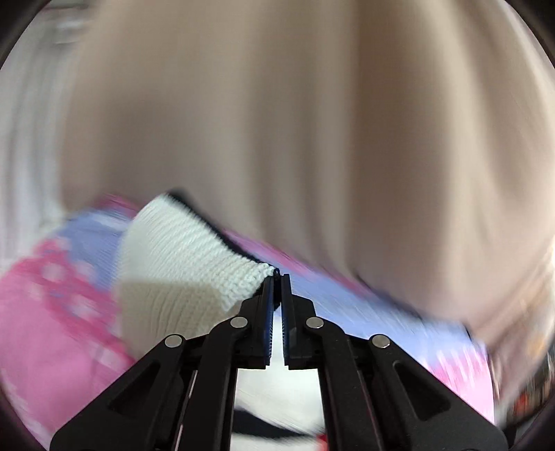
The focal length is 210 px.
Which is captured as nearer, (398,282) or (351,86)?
(351,86)

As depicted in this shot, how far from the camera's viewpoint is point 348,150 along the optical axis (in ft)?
1.03

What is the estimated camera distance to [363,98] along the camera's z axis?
0.25 m

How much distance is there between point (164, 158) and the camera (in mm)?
364

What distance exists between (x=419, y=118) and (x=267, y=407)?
17.91 inches

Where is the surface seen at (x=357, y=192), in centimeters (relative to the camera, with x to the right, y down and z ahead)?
(14.3, -5.9, 35.9)

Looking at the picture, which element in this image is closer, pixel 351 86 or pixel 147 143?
pixel 351 86

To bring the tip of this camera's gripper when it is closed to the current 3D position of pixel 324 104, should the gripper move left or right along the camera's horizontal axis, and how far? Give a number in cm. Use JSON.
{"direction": "right", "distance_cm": 7.1}

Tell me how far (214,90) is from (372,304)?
572 millimetres

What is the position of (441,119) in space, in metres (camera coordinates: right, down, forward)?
(0.229, -0.149, 0.205)

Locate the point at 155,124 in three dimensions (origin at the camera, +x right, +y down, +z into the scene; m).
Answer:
(-0.225, -0.188, 0.317)

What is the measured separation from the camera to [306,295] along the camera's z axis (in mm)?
422

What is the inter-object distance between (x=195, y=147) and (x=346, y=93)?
0.27 meters

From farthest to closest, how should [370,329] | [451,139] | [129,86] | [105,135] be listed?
[370,329] → [105,135] → [129,86] → [451,139]

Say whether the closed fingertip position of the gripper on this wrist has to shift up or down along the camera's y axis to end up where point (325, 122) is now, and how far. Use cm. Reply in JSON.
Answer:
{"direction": "up", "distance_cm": 19.4}

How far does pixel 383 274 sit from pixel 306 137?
0.36m

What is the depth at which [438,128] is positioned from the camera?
214 millimetres

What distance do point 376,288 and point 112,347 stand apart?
0.60 m

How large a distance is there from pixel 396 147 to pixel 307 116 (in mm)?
146

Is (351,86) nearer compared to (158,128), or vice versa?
(351,86)

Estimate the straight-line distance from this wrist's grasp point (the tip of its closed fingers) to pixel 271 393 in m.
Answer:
0.23

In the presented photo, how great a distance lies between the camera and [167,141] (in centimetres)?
34.1

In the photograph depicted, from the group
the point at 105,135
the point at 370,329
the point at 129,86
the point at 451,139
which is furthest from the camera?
the point at 370,329

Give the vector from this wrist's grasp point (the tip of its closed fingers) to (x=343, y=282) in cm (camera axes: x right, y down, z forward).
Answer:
(16.6, 10.7, 37.6)

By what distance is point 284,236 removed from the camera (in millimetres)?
503

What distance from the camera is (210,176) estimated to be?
15.66 inches

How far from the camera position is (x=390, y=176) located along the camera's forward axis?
0.30m
